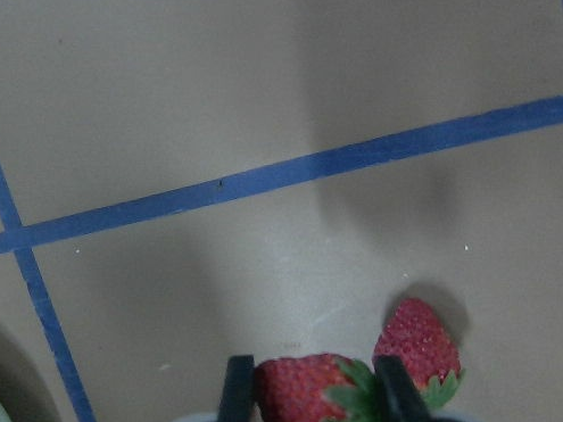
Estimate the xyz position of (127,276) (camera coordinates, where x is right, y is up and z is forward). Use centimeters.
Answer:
(-6.7, -2.9, 23.0)

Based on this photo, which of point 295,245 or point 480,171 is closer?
point 480,171

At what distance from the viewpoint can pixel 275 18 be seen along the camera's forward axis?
19.0cm

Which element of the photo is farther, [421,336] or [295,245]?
[295,245]

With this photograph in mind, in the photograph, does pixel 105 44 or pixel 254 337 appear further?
pixel 254 337

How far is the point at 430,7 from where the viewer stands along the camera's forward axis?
0.180 m

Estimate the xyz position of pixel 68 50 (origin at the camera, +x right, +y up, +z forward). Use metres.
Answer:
(-0.085, 0.064, 0.207)

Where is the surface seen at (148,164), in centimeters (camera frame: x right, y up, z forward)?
(-5.4, 1.9, 21.4)

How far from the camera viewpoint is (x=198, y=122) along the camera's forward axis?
0.206 m

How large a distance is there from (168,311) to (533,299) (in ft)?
0.486

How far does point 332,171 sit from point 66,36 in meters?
0.118

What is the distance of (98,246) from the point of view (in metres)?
0.229

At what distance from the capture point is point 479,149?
0.190m

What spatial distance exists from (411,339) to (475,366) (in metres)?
0.041

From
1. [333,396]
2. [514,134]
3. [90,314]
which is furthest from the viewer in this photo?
[90,314]

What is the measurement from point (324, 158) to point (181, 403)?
13.2cm

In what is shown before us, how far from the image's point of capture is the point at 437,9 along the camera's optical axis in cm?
18.0

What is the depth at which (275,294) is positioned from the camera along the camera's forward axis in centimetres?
22.0

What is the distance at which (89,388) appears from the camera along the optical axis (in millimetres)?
250

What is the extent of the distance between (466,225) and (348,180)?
0.047 metres

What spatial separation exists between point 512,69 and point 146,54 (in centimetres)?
13.4

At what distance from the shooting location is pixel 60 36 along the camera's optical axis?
20.6 cm

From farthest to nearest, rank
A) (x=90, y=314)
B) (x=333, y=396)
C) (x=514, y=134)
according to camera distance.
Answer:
1. (x=90, y=314)
2. (x=514, y=134)
3. (x=333, y=396)
